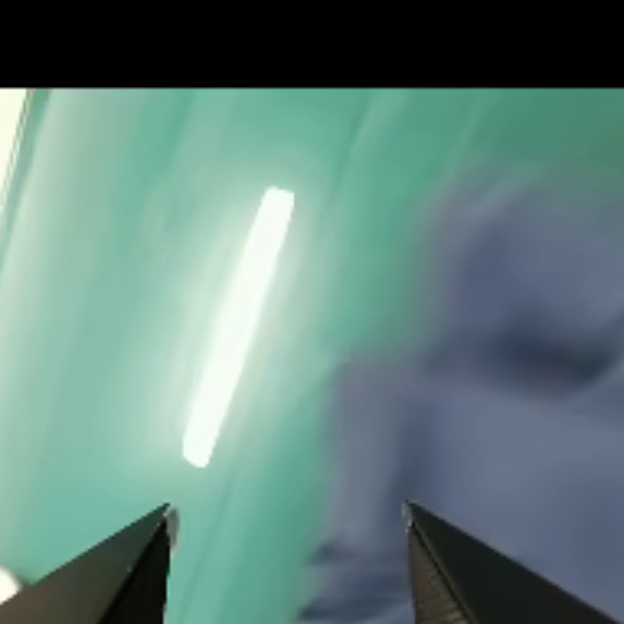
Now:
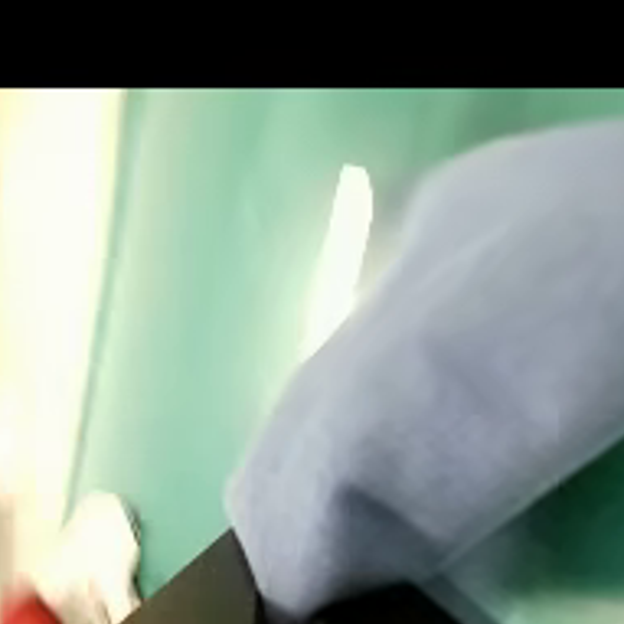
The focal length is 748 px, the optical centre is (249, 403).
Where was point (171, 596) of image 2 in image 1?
on the gripper
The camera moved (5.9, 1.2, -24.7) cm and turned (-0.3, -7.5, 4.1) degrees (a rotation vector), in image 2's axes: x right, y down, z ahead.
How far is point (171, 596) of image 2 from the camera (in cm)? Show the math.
In image 1: it moves with the camera, so can't triangulate
Estimated depth ~ 14.0 cm
